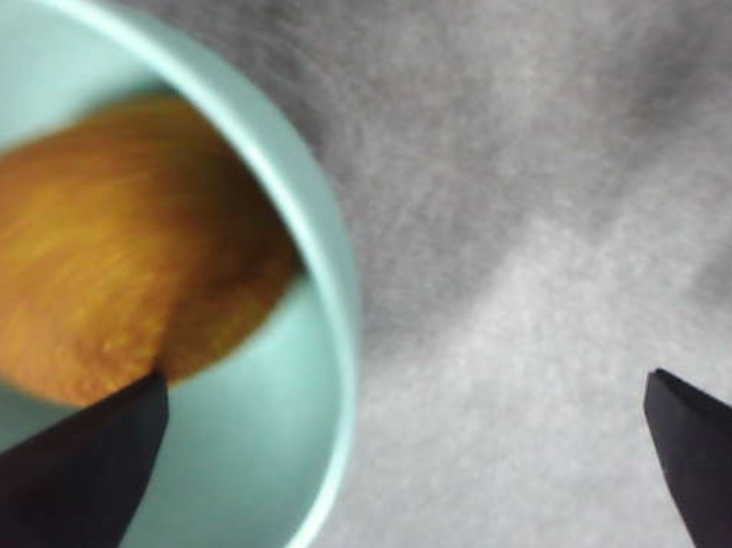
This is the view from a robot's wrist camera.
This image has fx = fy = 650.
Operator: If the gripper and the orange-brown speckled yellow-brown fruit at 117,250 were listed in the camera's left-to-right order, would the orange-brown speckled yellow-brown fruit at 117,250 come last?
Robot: No
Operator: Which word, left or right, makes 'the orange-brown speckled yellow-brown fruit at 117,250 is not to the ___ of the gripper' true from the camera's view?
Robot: Right
